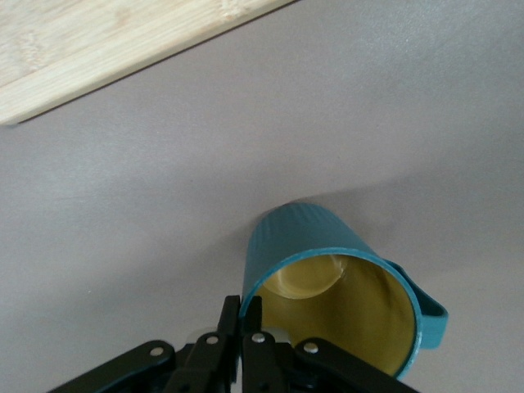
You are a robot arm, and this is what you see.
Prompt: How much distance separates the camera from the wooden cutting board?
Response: 20.2 cm.

